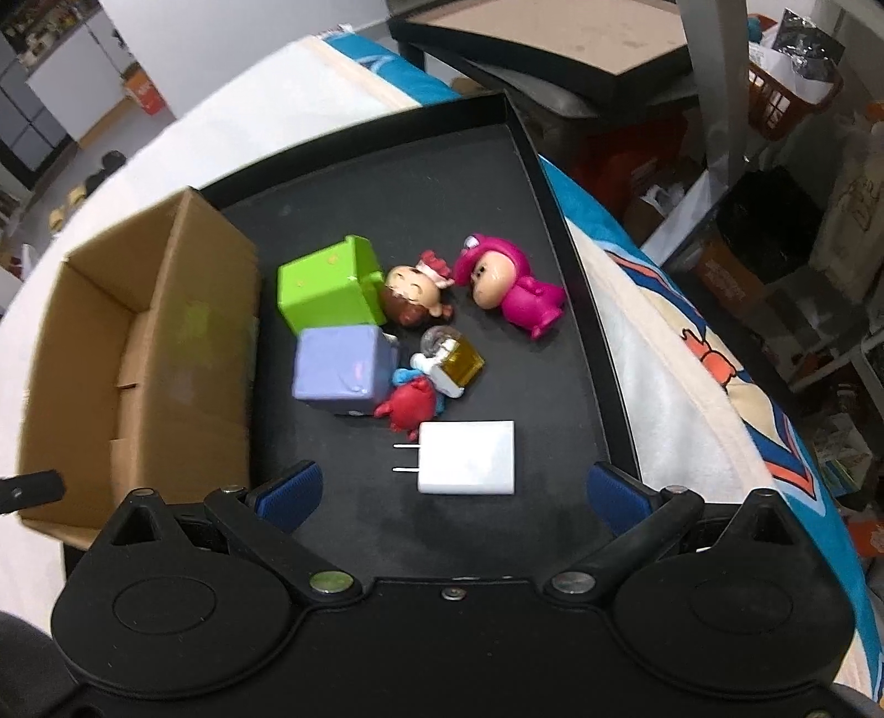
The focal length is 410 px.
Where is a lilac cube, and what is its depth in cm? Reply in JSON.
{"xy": [345, 367], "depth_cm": 19.9}
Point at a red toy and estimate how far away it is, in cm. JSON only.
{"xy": [409, 405], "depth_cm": 20.8}
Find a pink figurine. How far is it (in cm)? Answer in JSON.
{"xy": [492, 265], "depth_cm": 21.7}
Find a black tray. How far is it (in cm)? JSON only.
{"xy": [415, 180], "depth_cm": 28.8}
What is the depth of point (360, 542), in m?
0.213
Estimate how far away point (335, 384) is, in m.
0.197
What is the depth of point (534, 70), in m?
0.337
